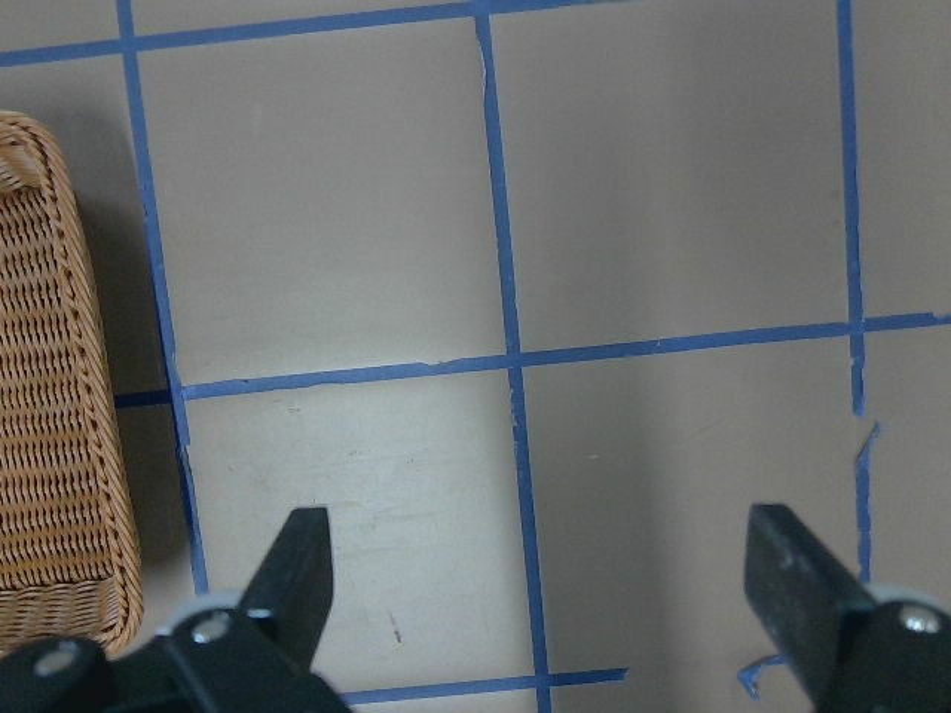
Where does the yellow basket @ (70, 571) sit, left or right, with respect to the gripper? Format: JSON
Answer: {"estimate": "left"}
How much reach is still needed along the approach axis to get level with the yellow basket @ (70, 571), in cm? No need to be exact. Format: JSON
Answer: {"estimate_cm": 28}
